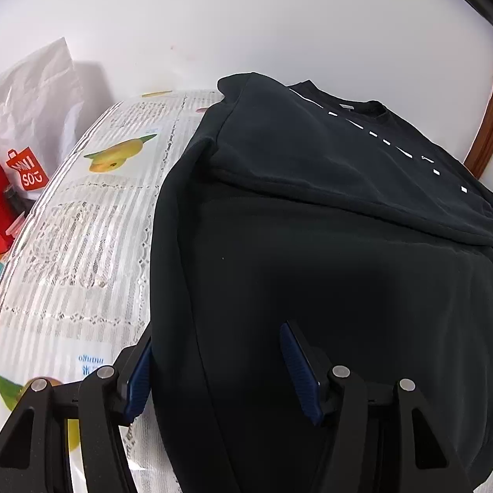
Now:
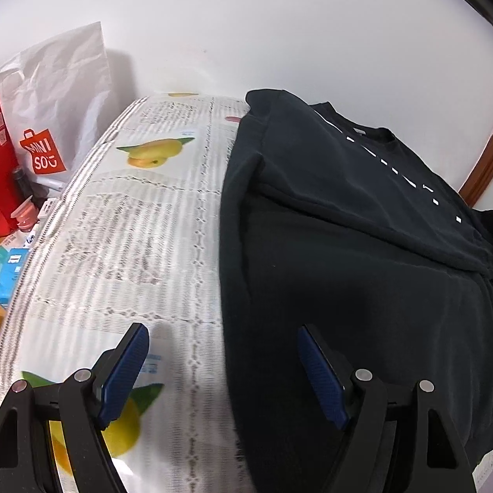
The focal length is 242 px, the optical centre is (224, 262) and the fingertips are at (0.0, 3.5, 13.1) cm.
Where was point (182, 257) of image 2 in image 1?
[130, 257]
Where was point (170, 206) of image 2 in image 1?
[125, 207]
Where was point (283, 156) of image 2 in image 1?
[246, 138]
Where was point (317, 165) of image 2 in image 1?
[287, 143]
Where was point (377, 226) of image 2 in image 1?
[363, 202]
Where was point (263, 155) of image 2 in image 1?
[215, 139]
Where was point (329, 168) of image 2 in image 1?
[300, 144]
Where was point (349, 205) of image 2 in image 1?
[328, 182]
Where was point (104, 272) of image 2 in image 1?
[60, 279]
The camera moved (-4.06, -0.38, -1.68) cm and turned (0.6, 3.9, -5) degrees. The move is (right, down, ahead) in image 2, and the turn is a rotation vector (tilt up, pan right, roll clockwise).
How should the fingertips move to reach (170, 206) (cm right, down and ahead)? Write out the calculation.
Match in image 1: (125, 207)
Lens distortion: too large to triangulate
Estimated depth: about 18.1 cm
Right of the camera: about -4.2 cm
Down from the camera: about -4.3 cm
Offset = (right, down, depth) - fingertips = (-4.2, -4.3, 18.1) - (0.0, 3.5, 13.1) = (-4.2, -7.8, 5.0) cm
Is that point where the fingertips would close? no
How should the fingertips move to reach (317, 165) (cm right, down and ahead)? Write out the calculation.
Match in image 1: (287, 143)
Lens distortion: too large to triangulate
Estimated depth: about 21.8 cm
Right of the camera: about 9.5 cm
Down from the camera: about -9.9 cm
Offset = (right, down, depth) - fingertips = (9.5, -9.9, 21.8) - (0.0, 3.5, 13.1) = (9.5, -13.4, 8.7) cm
Is that point where the fingertips would close? no
